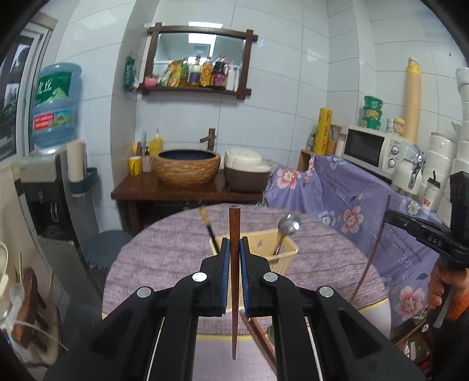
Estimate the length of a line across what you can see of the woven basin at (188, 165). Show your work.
True size ≈ 36.3 cm
Opposite edges: (151, 168), (219, 168)
Size in the image = 219 - 151 = 68 px
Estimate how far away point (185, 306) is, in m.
0.056
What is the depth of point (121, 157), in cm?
86.7
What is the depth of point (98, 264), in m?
0.608
